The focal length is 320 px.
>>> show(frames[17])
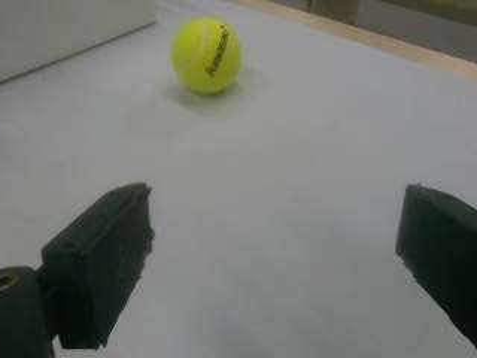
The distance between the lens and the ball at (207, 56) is 11.0 inches.
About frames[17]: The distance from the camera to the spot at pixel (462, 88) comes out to 13.2 inches.
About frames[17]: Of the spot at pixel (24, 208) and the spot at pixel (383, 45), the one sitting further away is the spot at pixel (383, 45).
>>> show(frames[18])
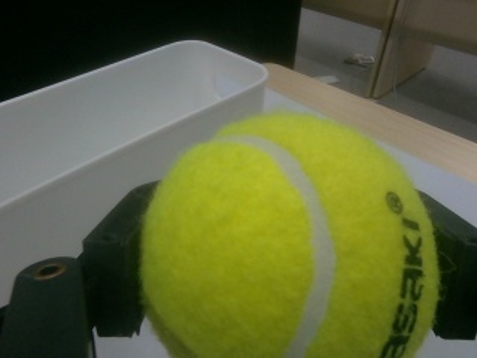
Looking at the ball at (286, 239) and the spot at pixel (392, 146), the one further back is the spot at pixel (392, 146).
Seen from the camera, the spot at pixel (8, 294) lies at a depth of 6.3 inches.
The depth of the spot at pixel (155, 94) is 10.5 inches.
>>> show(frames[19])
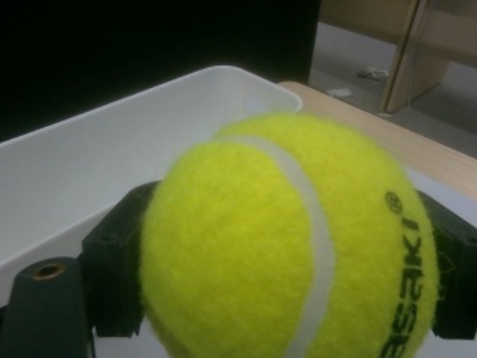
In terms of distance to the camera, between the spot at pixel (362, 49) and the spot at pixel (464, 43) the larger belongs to the spot at pixel (362, 49).
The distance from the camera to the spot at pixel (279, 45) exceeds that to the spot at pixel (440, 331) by 49.0 inches.
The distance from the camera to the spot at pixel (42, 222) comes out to 8.9 inches.
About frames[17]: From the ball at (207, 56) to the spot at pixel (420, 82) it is 9.1 inches.
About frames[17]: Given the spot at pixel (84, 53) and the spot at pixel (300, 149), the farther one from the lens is the spot at pixel (84, 53).
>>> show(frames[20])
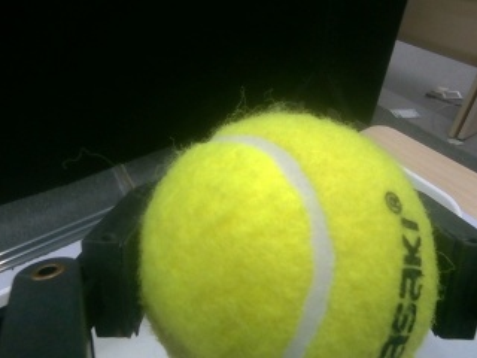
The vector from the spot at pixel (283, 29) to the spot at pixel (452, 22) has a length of 32.2 inches.
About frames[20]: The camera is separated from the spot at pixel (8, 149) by 38.0 inches.
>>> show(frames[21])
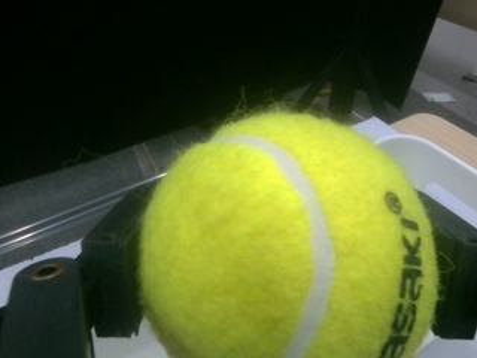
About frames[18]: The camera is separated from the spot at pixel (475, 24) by 48.9 inches.
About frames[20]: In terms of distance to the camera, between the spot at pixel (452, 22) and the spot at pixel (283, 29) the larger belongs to the spot at pixel (452, 22).
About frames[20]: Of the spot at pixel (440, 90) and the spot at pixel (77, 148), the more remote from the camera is the spot at pixel (440, 90).
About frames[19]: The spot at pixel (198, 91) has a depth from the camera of 10.6 inches.
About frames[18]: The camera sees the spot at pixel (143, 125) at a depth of 10.7 inches.
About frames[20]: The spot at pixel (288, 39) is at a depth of 47.1 inches.
